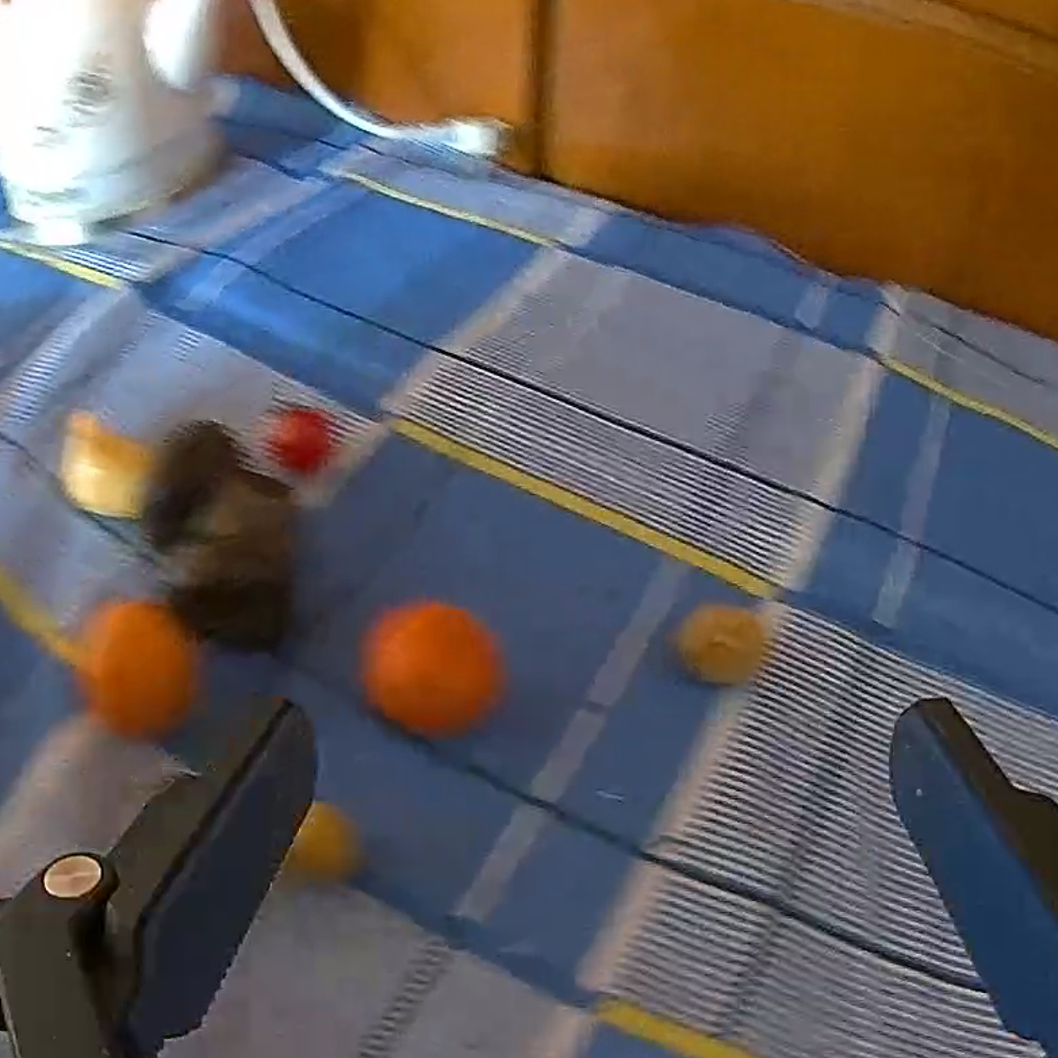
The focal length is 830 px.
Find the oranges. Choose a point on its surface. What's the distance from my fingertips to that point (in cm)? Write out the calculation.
Where the fingertips would meet: at (608, 700), depth ~ 12.9 cm
Oranges: at (433, 667), depth ~ 22.6 cm
Forward = object depth - fingertip depth = 22.6 - 12.9 = 9.7 cm
Right of the fingertips ~ -4.8 cm
Down from the fingertips ~ 1.9 cm
Total distance = sqrt(forward**2 + right**2 + down**2) = sqrt(9.7**2 + (-4.8)**2 + 1.9**2) = 11.0 cm
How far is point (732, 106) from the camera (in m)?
0.43
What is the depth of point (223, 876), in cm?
7.6
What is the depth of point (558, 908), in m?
0.21
